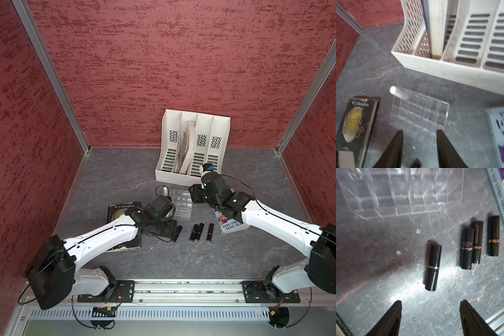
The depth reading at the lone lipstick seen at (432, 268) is 16 centimetres.
